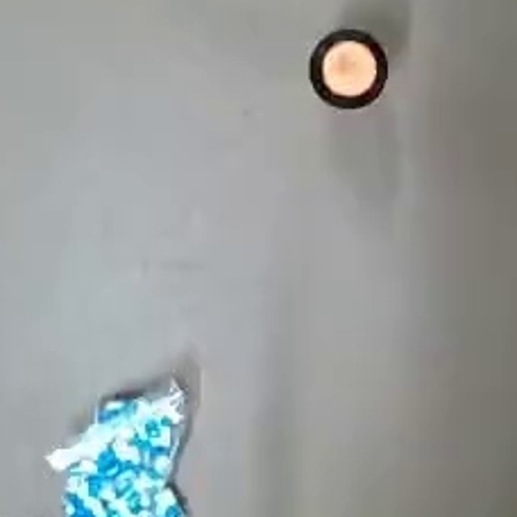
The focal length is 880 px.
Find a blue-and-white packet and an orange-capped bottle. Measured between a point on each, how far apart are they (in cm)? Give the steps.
Blue-and-white packet: pixel (121, 472), depth ≈ 59.7 cm
Orange-capped bottle: pixel (348, 69), depth ≈ 47.9 cm
Difference across the image ≈ 29.3 cm
Depth difference = 59.7 - 47.9 = 11.8 cm
Total distance = √(difference across the image² + depth difference²) = √(29.3² + 11.8²) = 31.6 cm
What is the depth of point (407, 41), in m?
0.56
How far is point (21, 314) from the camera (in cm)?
58.7
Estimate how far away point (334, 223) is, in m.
0.58
